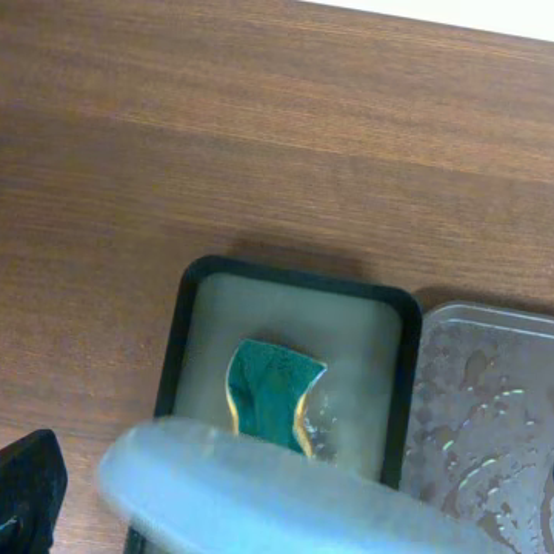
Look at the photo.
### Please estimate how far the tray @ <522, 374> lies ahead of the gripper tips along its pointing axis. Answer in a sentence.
In the pointing direction, the distance still to close between the jaws and the tray @ <522, 374> is 27.6 centimeters.

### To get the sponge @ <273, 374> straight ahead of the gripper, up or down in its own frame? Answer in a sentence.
To aim directly at the sponge @ <273, 374>, the end effector must shift, in its own frame, down.

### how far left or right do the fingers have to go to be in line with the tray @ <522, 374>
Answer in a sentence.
To line the gripper up with the tray @ <522, 374>, it needs to move 17.8 centimeters right.

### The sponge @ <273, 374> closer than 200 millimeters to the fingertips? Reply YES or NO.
NO

